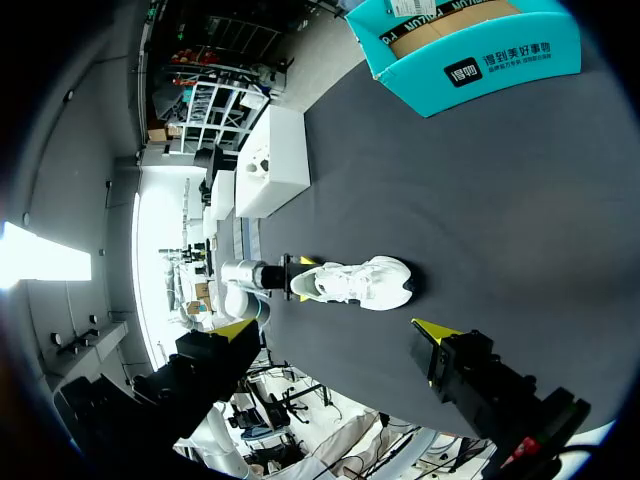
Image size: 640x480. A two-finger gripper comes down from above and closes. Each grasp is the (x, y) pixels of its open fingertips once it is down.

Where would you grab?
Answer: [[344, 261], [345, 304]]

